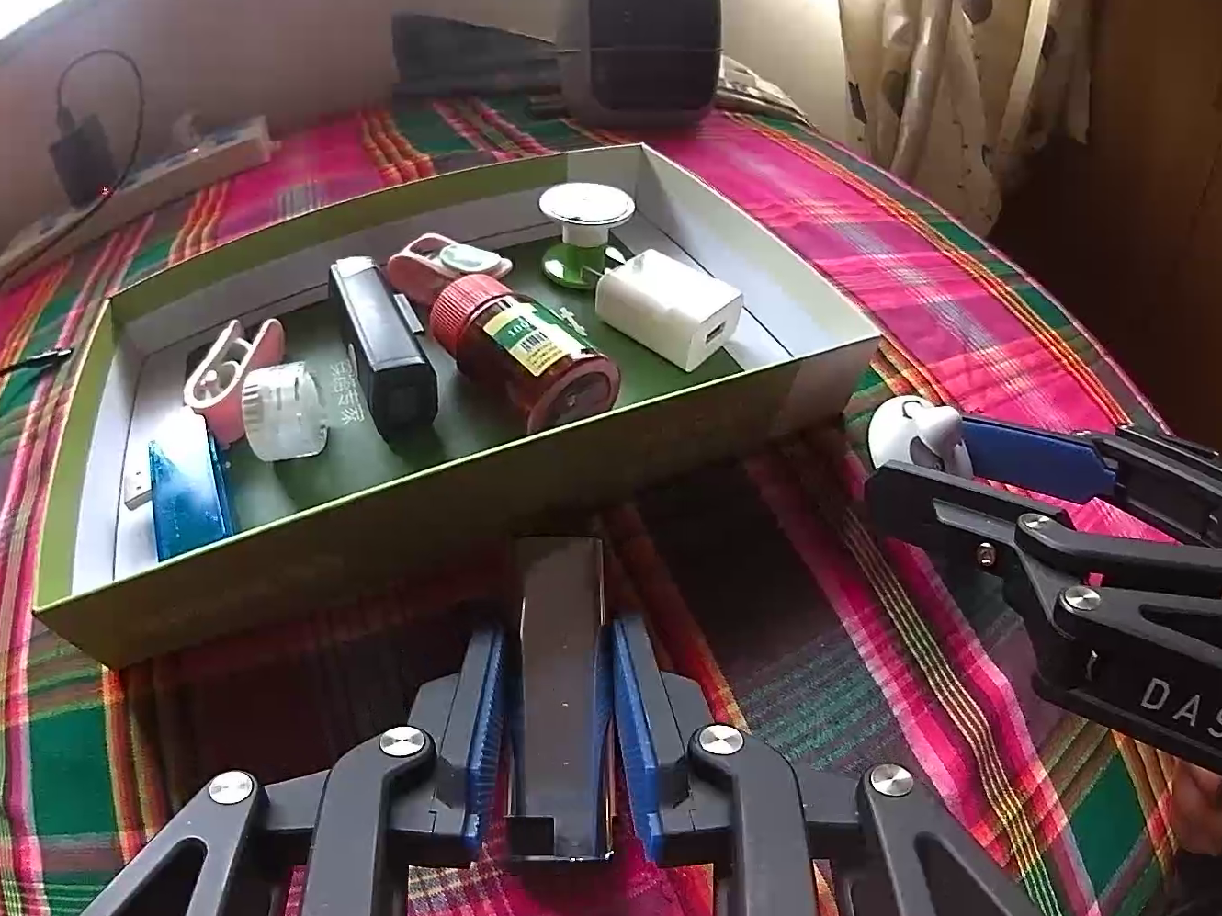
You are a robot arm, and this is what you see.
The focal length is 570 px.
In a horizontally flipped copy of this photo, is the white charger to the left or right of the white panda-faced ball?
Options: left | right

right

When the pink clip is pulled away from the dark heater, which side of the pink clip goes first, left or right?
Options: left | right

left

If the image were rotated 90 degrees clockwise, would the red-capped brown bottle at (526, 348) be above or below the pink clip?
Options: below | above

below

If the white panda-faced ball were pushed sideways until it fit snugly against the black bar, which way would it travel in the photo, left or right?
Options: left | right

left

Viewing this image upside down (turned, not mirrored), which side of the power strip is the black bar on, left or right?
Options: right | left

left

